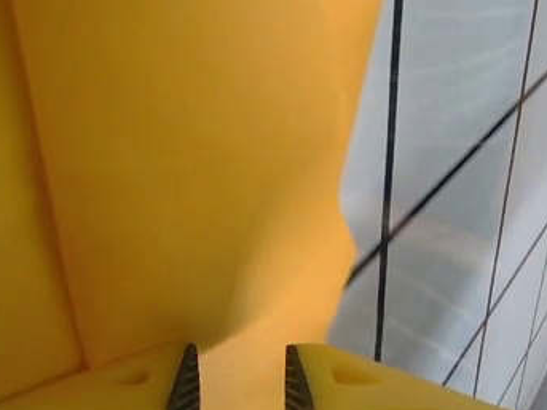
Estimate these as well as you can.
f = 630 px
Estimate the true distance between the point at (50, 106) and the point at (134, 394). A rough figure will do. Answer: Around 3 centimetres
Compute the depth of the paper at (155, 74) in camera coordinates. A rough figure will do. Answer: Around 7 centimetres
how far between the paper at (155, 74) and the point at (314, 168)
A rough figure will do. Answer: Around 4 centimetres
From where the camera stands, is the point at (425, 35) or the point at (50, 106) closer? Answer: The point at (50, 106)
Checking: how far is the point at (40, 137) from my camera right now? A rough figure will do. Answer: Around 7 centimetres
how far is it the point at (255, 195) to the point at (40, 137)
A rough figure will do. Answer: Around 3 centimetres
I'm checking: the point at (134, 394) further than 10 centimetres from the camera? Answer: No
